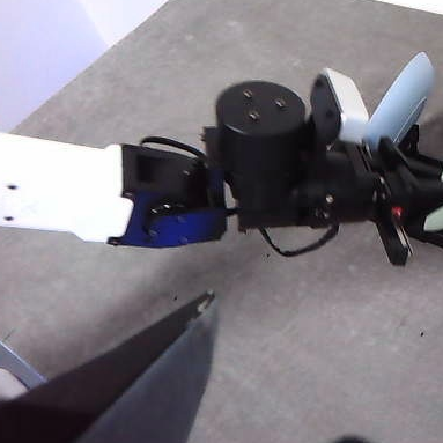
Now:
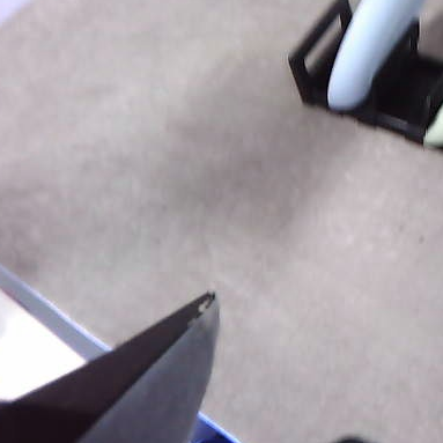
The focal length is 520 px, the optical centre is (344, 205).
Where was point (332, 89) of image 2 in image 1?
hidden
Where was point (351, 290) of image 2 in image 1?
[353, 385]
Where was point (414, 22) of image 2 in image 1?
[414, 127]
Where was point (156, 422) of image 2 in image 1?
on the gripper
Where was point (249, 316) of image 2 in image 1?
[254, 409]
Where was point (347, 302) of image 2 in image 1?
[350, 397]
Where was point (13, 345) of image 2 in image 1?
hidden
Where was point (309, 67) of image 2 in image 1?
hidden
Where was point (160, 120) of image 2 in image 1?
hidden
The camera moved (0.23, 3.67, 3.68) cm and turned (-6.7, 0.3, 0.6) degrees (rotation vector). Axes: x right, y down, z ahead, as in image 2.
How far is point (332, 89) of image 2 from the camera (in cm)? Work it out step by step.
Same point in image 1: hidden, so can't triangulate
Estimated depth ≈ 52.7 cm
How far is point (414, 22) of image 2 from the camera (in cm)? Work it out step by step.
Same point in image 1: (414, 127)
Lens distortion: small
Corrected for the turn = (414, 127) rotated by (6.7, -0.3, -0.6) degrees = (412, 63)
Parallax in y = 63 - 22 = 41 px
Pixels from centre = 63 - 205 = -142 px
Depth = (focal length · move down - pixels from centre · move ahead) / parallax = (520 · 3.67 - (-142) · 3.68) / 41 = (1908.4 - (-522.56)) / 41 = 2430.96 / 41 = 59.3 cm
